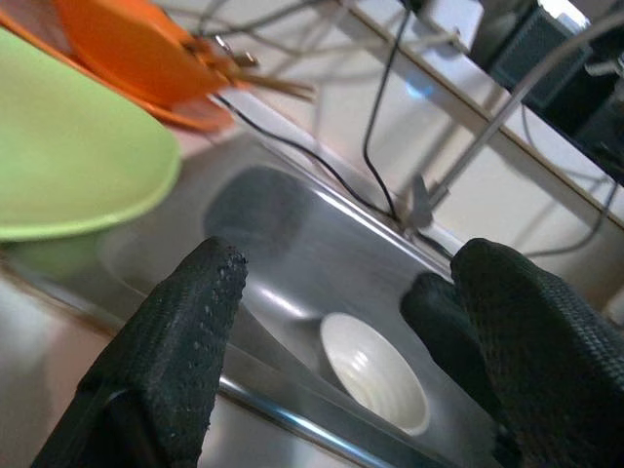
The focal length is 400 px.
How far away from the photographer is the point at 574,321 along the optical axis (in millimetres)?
65

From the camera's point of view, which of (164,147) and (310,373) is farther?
(164,147)

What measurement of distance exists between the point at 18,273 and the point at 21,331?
2.0cm

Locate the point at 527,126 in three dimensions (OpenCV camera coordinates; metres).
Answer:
(0.295, -0.152, 0.542)

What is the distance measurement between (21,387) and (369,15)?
535mm

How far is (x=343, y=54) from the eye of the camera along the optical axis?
541 mm

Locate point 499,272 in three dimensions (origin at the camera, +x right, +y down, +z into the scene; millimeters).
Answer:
(39, 8, 84)

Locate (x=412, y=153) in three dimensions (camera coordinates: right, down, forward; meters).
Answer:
(0.147, -0.124, 0.592)

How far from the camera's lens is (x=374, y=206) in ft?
1.96

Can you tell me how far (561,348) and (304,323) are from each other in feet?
1.57

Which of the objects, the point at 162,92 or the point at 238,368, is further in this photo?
the point at 162,92

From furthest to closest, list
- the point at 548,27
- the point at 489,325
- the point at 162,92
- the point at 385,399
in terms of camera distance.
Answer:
the point at 548,27 > the point at 385,399 > the point at 162,92 > the point at 489,325

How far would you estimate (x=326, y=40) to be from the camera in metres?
0.53

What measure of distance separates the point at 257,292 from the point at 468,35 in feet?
1.37

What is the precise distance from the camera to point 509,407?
7.7cm

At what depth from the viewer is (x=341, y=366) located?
488mm

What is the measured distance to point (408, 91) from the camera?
1.830ft

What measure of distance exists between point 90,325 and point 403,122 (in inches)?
20.98

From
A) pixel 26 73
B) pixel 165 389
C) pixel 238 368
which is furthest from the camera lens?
pixel 26 73

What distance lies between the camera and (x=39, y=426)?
9.4cm

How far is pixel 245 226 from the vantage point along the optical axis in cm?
45.6

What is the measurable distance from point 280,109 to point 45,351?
0.51 meters

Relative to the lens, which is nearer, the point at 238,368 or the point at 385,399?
the point at 238,368
